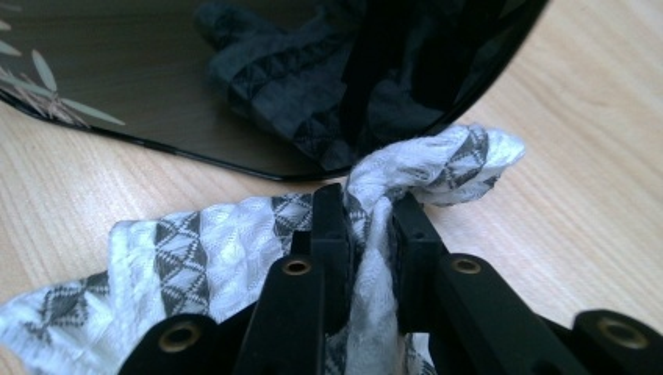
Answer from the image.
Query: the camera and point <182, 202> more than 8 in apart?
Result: Nope
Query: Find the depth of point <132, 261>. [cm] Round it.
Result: Roughly 9 cm
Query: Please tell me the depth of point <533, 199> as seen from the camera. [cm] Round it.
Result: Roughly 14 cm
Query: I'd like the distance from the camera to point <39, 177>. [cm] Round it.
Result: Roughly 13 cm
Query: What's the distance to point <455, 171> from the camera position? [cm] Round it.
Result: Roughly 9 cm
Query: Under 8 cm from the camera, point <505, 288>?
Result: Yep
